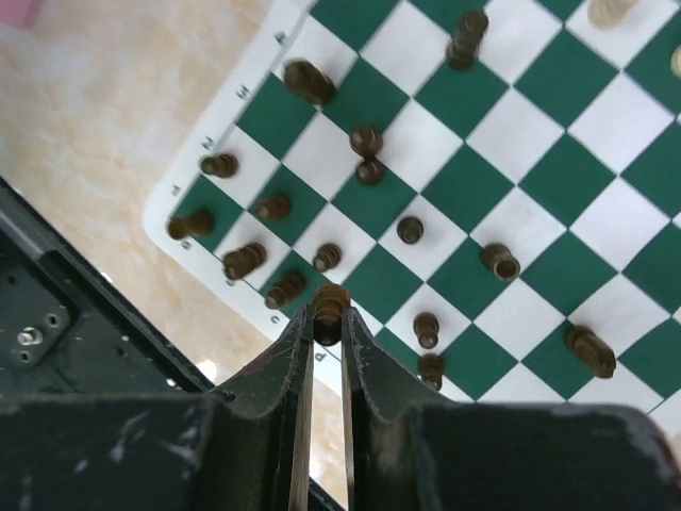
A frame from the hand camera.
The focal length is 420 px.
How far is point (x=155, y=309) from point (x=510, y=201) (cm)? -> The distance is about 23.7cm.
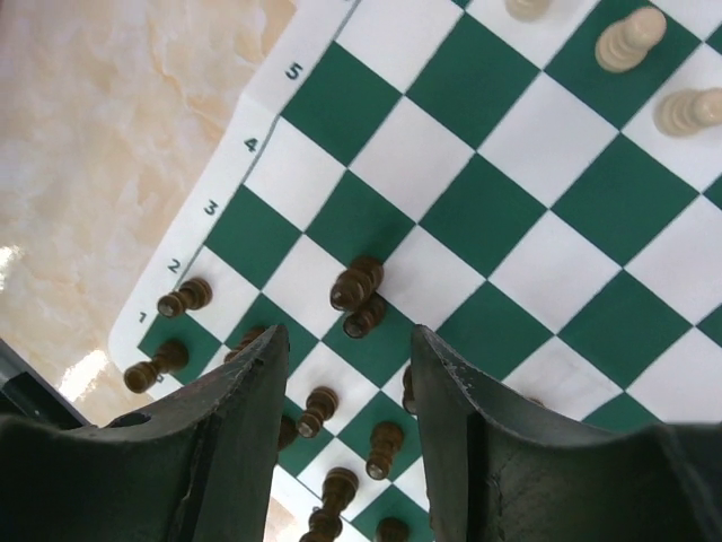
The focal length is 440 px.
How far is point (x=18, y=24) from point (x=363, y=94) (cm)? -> The distance is about 17.5cm.
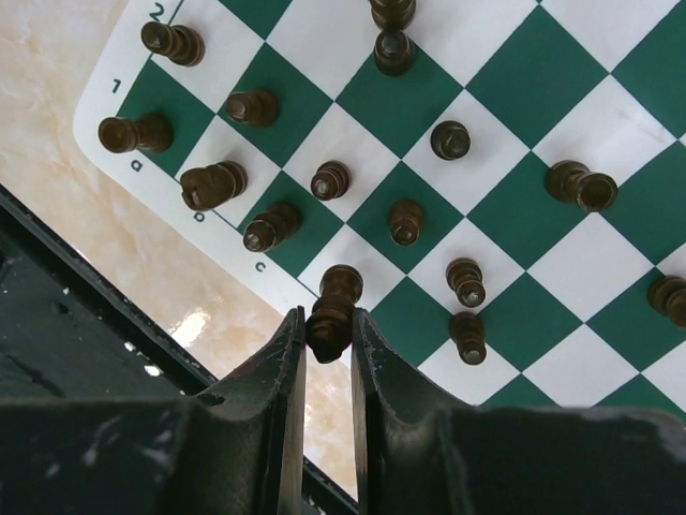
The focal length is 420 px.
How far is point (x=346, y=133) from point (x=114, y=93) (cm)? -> The distance is about 10.7cm.
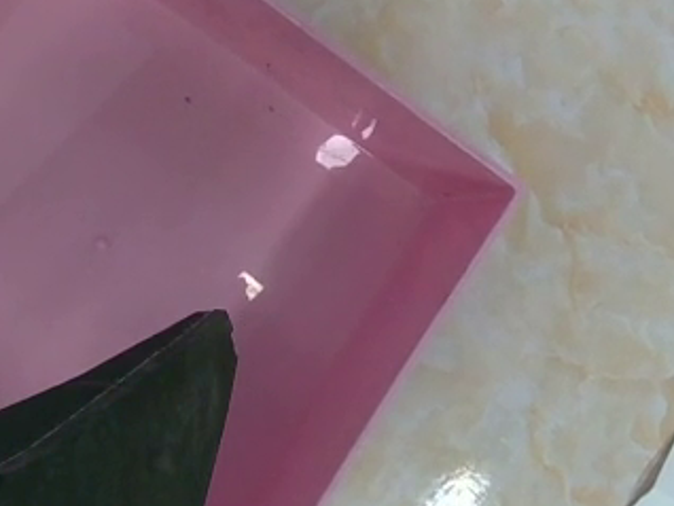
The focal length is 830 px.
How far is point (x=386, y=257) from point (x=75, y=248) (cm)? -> The distance is about 9.7cm.
